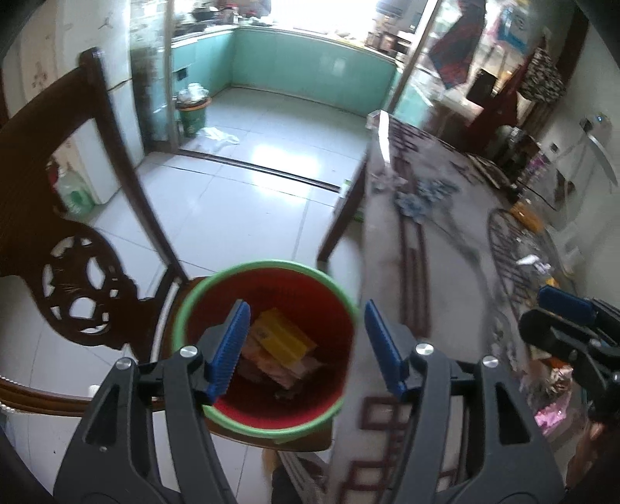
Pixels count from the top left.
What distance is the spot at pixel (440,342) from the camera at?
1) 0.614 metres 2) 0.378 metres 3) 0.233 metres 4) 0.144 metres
3)
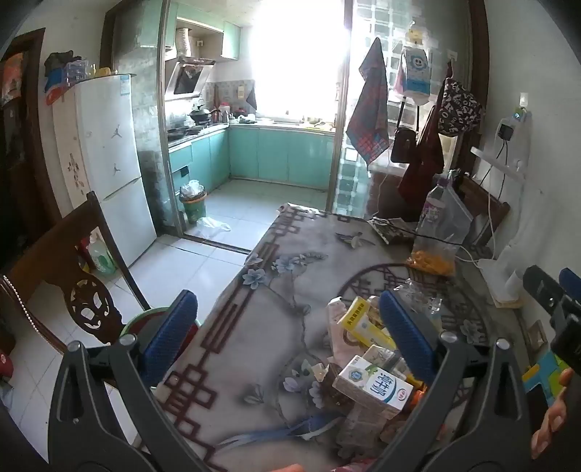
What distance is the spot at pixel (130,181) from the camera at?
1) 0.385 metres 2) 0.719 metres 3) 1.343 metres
3)
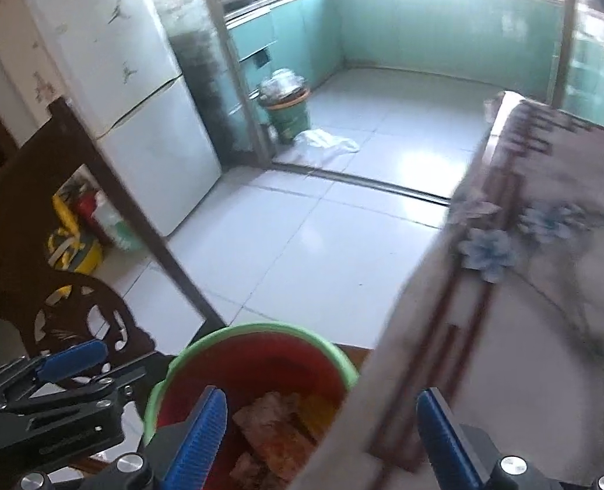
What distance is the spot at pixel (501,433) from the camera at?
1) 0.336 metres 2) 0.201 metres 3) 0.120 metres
2)
